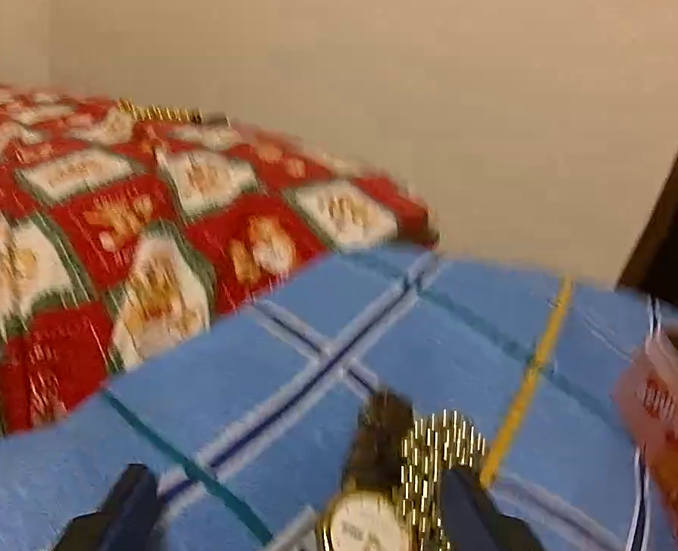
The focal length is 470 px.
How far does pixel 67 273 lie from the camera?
0.21m

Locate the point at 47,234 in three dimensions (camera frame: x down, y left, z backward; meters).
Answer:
(-0.030, 0.168, -0.234)

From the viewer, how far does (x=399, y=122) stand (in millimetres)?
1298

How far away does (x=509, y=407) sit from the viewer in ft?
0.65

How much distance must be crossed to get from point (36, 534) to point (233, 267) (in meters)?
0.19

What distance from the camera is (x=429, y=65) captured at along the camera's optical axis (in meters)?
1.19

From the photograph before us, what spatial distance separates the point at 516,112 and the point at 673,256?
3.544 feet

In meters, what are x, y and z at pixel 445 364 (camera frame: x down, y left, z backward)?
(0.040, -0.049, -0.208)

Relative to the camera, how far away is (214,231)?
0.28m

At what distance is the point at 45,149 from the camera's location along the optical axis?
1.206ft

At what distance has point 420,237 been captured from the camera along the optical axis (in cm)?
45.9

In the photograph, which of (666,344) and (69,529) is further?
(666,344)

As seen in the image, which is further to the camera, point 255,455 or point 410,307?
point 410,307

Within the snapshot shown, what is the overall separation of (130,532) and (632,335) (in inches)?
12.33

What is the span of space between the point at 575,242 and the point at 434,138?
0.49 meters

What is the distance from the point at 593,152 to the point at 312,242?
3.609ft

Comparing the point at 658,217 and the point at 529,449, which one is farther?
the point at 658,217

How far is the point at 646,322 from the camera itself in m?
0.30

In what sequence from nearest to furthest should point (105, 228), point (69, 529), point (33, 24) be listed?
point (69, 529), point (105, 228), point (33, 24)

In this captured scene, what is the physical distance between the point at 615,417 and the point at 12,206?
380 mm

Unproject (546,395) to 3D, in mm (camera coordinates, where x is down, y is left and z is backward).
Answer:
(55, -103, -208)

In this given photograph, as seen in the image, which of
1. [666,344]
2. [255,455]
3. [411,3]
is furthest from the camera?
[411,3]

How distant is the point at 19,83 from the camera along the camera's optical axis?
1.64 meters
